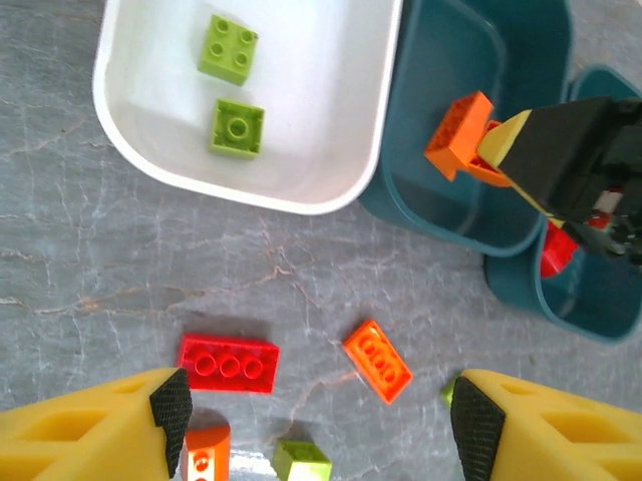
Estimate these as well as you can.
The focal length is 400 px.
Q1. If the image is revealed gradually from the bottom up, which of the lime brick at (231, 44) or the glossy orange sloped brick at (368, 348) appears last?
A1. The lime brick

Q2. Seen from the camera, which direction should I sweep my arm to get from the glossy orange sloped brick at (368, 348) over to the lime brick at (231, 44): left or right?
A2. Left

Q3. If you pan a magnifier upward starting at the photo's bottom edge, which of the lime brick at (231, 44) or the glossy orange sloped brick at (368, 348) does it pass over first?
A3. The glossy orange sloped brick

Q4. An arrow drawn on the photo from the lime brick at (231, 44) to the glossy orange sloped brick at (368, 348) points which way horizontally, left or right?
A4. Right

